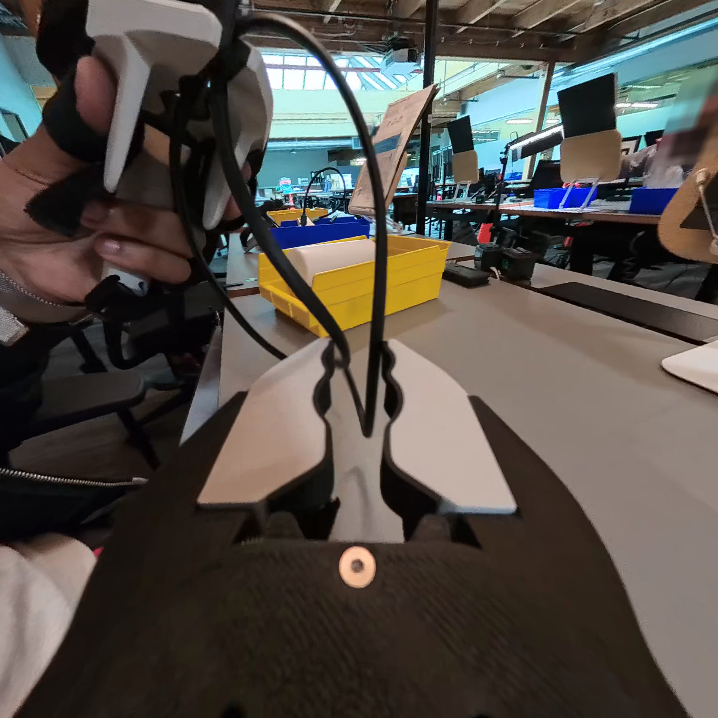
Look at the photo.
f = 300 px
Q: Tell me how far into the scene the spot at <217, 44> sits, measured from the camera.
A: Approximately 0.09 m
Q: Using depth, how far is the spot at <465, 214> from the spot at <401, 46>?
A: Approximately 4.48 m
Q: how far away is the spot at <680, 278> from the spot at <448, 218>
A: Approximately 2.12 m
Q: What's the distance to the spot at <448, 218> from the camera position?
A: Approximately 2.75 m
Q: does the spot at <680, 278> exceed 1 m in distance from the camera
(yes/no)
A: Yes
